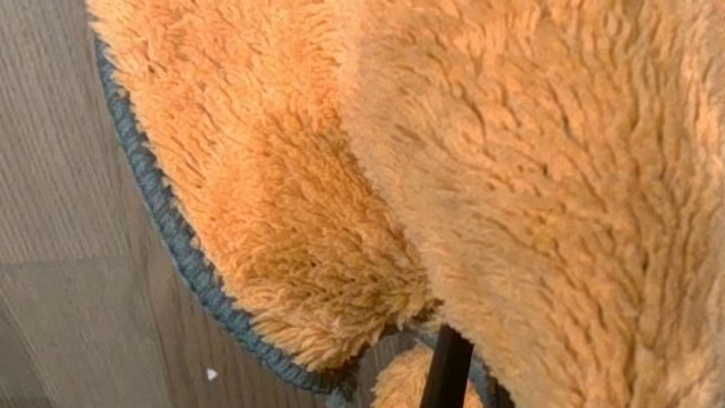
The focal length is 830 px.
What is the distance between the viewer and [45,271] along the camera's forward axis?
533mm

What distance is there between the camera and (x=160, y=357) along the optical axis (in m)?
0.539

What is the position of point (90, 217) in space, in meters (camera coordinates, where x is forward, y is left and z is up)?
(0.516, 0.157, -0.009)

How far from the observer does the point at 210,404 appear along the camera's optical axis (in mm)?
544

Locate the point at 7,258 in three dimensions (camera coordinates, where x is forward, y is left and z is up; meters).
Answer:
(0.534, 0.211, -0.034)

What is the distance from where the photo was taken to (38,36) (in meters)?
0.487

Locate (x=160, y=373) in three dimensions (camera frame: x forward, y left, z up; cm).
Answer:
(54.2, 12.7, -10.7)

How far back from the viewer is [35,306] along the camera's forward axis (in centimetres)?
54.2

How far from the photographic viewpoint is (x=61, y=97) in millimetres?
496

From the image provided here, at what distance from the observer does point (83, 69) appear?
0.488 meters

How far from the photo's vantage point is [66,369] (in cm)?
55.3

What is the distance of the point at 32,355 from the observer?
55.4 centimetres
